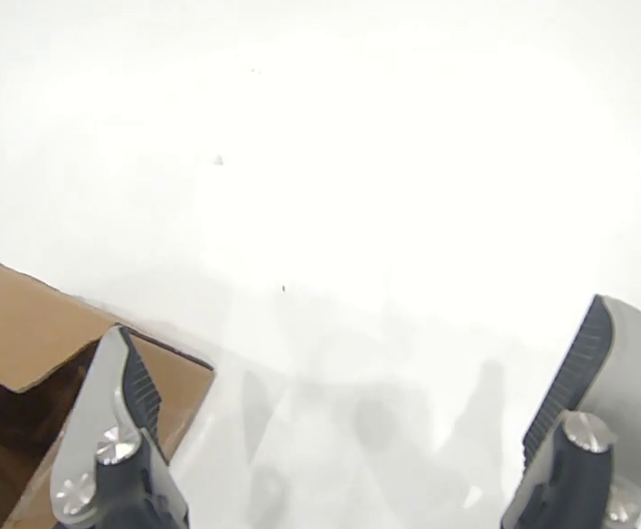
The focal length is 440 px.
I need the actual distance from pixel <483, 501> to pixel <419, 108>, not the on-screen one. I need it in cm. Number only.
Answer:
22.9
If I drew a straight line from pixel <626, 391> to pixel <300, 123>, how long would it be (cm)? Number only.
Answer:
26.1
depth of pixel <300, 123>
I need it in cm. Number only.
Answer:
29.6
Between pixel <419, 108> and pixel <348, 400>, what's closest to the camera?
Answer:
pixel <348, 400>
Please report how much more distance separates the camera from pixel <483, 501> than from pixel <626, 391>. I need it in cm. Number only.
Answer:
10.7
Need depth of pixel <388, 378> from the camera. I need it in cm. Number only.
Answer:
21.1
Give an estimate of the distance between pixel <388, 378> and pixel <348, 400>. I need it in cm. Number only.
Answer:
2.3
